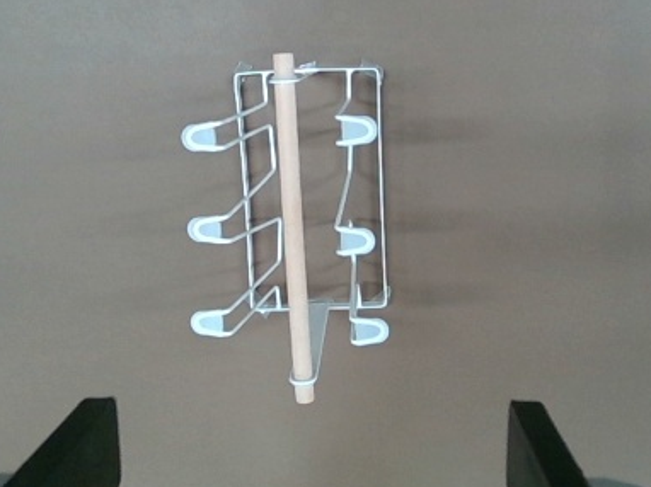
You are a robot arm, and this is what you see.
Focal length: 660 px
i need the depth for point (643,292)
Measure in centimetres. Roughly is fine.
63 centimetres.
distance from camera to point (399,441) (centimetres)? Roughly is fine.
69 centimetres.
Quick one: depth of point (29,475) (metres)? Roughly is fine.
0.12 metres.
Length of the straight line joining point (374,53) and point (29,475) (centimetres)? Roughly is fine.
52 centimetres.
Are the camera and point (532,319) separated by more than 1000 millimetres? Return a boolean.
False
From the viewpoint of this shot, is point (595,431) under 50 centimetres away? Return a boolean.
False
